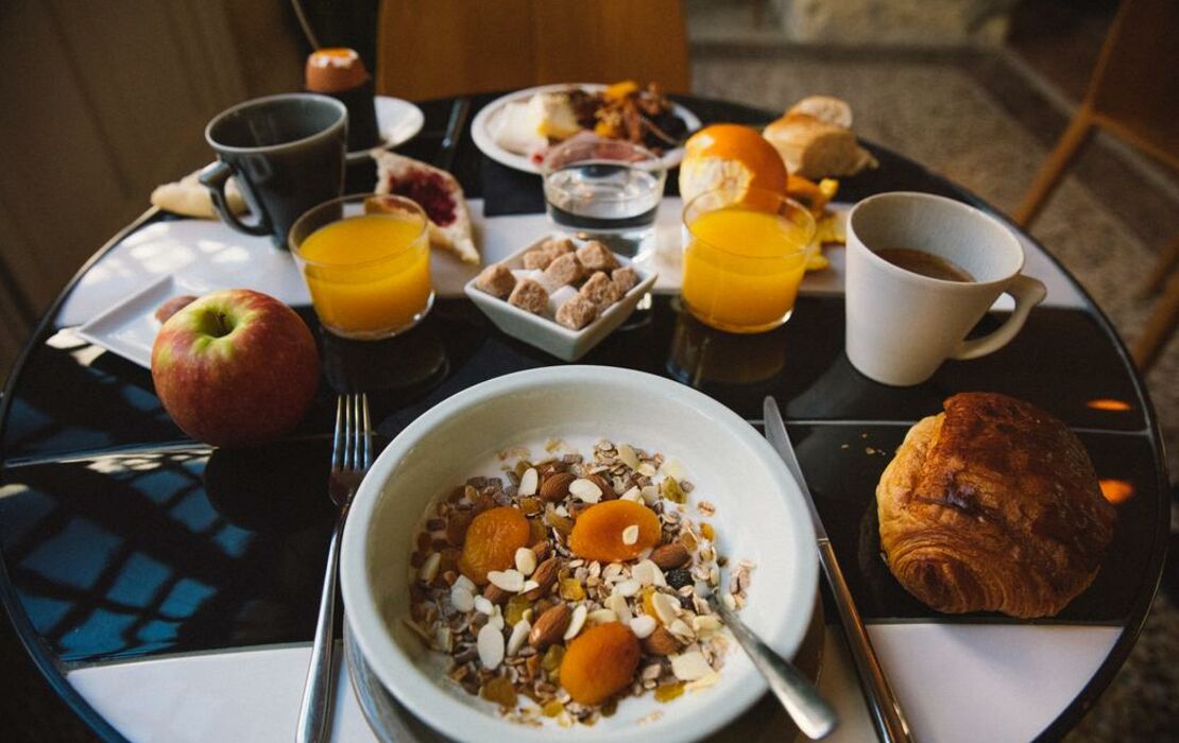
[request] What's the grasp width for the dark gray mug at 277,159?
[reply] Around 86 mm.
[request] What's the grasp width for the white square dish at 549,327?
[reply] Around 84 mm.
[request] What's the red and yellow apple at 235,367's width?
[reply] Around 78 mm.
